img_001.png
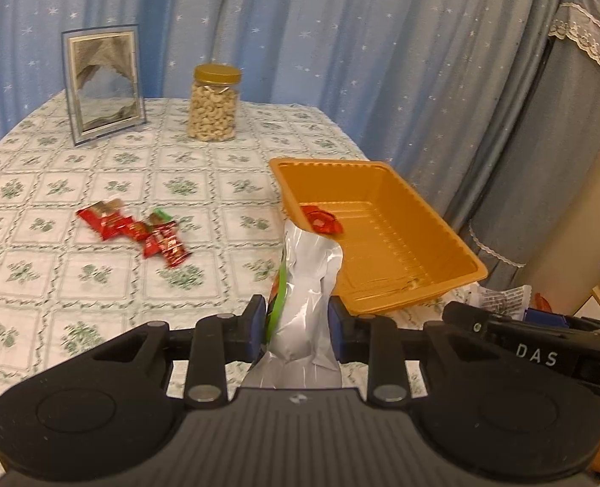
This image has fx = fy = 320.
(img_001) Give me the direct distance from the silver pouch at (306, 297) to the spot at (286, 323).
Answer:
About 17mm
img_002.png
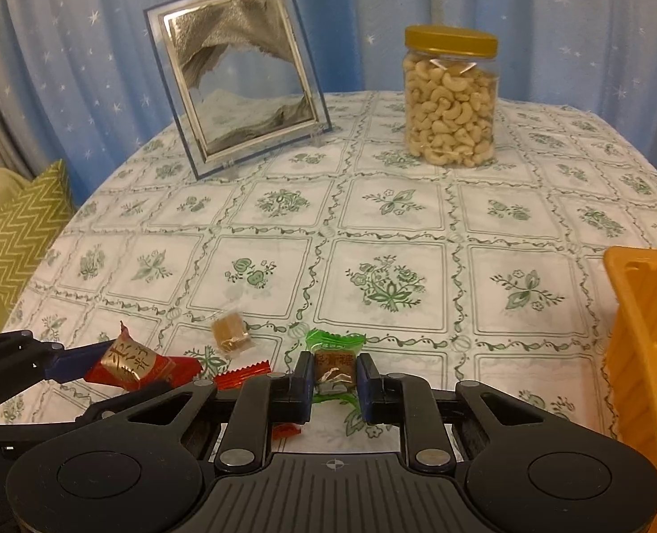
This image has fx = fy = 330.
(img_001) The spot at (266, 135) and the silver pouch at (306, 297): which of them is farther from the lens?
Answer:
The spot at (266, 135)
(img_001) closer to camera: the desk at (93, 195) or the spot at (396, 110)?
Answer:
The desk at (93, 195)
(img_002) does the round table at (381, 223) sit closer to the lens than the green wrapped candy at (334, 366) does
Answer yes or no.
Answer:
No
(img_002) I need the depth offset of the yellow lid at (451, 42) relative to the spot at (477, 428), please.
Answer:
About 172mm
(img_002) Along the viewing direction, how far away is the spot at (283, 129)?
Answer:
About 362mm
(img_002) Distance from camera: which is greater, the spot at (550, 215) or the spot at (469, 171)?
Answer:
The spot at (469, 171)
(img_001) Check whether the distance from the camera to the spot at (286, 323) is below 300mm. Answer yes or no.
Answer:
Yes
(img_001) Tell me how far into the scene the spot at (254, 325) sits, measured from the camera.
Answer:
About 108mm
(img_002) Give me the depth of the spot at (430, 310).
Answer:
About 202mm
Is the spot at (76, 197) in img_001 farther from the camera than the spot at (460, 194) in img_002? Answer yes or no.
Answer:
Yes
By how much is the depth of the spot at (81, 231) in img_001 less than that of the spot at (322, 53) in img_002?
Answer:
210mm
